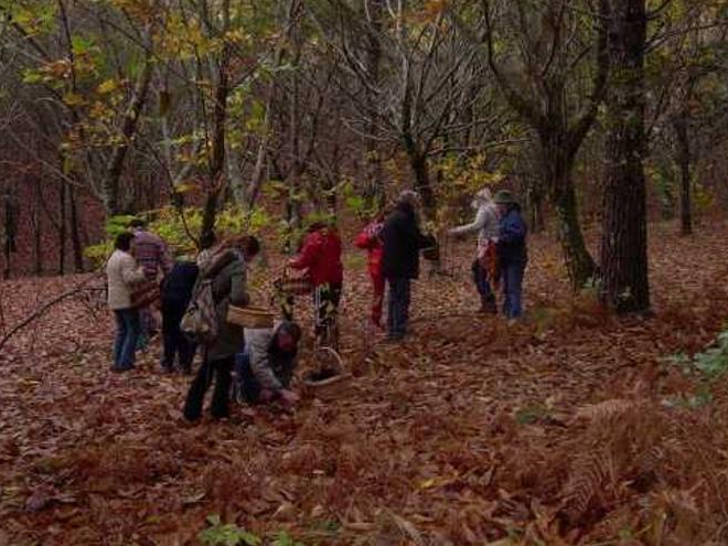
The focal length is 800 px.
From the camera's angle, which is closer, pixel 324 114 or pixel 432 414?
pixel 432 414

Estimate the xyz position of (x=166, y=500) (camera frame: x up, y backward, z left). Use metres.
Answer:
(-1.58, -5.58, 1.37)

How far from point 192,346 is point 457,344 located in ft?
10.6

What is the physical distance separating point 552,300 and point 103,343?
731cm

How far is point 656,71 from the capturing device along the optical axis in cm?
716

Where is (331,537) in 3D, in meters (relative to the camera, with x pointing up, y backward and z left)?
(-1.53, -4.64, 0.19)

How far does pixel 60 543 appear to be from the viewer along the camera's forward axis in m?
4.95

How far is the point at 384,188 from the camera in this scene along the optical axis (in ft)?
61.9

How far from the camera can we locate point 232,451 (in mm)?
6441

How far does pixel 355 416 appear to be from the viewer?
720 cm

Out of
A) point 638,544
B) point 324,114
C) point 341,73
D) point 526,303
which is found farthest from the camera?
point 324,114

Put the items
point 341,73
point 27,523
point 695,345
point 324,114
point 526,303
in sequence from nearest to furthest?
point 27,523, point 695,345, point 526,303, point 341,73, point 324,114

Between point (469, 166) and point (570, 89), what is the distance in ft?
20.9

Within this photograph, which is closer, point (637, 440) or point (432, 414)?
point (637, 440)

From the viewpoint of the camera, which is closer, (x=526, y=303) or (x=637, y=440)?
(x=637, y=440)

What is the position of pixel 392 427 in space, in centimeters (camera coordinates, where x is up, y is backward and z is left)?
(-130, -673, -24)

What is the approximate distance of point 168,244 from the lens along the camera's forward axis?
1132 centimetres

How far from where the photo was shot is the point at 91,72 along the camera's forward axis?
9.73m

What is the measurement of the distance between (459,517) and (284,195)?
818 centimetres

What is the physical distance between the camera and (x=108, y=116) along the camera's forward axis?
35.9 feet

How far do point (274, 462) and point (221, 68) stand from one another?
4861 mm

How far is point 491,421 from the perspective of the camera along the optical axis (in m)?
6.36

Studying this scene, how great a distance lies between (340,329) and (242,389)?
11.4 ft
